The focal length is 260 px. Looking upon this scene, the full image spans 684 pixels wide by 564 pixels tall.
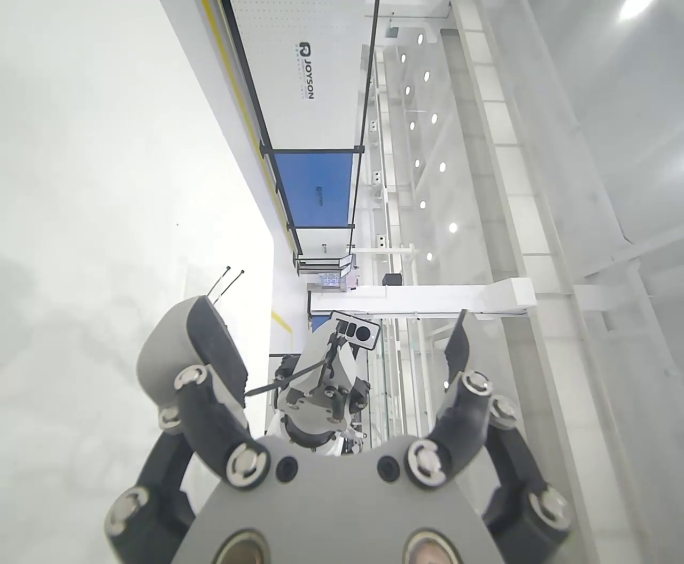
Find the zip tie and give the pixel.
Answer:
(271, 386)

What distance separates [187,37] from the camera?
1.240 meters

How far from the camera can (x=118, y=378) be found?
20.7 cm

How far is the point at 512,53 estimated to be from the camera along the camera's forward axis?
143.72 inches

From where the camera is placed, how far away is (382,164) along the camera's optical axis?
5.890 m

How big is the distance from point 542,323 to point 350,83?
11.217 ft

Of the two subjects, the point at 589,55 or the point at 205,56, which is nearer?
the point at 205,56

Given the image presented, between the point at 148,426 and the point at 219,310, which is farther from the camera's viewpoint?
the point at 219,310

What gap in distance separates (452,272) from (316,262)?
9.358 ft

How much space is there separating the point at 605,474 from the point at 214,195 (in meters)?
4.282

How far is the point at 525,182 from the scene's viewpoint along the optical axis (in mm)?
3557

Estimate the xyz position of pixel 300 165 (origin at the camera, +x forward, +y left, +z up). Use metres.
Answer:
(2.406, 0.397, 1.342)

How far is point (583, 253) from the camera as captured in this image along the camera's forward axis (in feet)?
9.882

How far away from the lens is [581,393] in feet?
9.054

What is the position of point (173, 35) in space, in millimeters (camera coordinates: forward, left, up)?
(274, 196, 309)

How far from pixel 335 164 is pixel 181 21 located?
1408 mm

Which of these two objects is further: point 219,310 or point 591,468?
point 591,468

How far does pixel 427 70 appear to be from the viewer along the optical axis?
17.877ft
